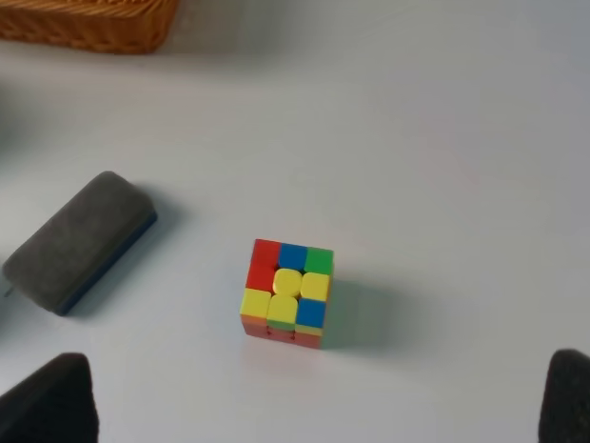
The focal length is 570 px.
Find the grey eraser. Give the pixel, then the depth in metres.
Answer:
[78,241], 0.428 metres

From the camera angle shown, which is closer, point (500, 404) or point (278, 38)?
point (500, 404)

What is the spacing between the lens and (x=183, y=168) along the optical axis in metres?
0.49

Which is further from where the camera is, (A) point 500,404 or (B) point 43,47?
(B) point 43,47

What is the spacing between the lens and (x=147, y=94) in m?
0.52

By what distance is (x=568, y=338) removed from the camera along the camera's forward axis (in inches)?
16.69

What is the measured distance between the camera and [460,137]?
49.1cm

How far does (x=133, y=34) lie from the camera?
0.49 m

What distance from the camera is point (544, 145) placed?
485 millimetres

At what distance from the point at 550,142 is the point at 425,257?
0.495ft

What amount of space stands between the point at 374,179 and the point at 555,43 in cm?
21.6

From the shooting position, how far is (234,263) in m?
0.45

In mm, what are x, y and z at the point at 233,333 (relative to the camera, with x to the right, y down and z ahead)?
(-46, 84, 431)

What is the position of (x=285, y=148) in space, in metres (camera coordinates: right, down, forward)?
(-0.008, -0.063, 0.492)

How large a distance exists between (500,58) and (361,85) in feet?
0.42

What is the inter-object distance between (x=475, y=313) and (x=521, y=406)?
0.07 m

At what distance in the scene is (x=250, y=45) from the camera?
0.54m

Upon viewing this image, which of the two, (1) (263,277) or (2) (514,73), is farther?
(2) (514,73)
